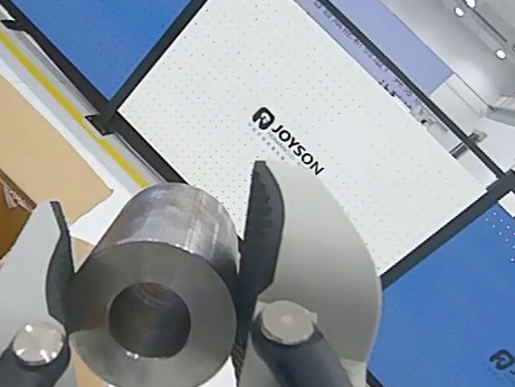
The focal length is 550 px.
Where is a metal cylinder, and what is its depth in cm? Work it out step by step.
Position in the image: (151, 299)
Endpoints: (70, 287), (234, 291)
Apparent span = sqrt((234 - 70)**2 + (291 - 287)**2) = 164 px
True span ~ 3.4 cm
Depth = focal length * true span / apparent span = 550 * 3.4 / 164 = 11.4 cm
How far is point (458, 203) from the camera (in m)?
2.318
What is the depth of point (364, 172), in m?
2.432
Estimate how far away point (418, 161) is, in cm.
234.4
